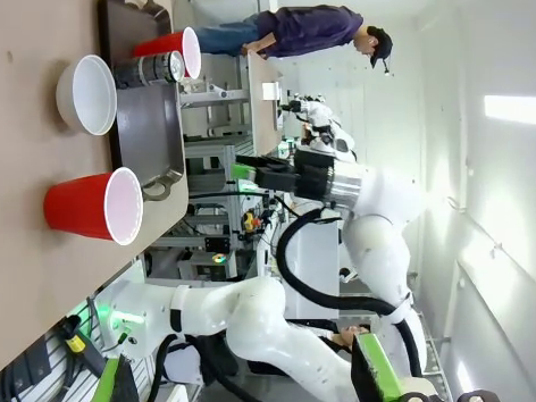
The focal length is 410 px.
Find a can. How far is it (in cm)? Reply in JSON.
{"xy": [161, 68], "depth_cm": 62.4}
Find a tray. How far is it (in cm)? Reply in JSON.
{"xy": [147, 144], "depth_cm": 80.5}
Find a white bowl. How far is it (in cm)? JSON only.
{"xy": [86, 95], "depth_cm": 58.1}
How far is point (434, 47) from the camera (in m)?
3.740
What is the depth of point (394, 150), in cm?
421.2
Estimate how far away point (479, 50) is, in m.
2.817
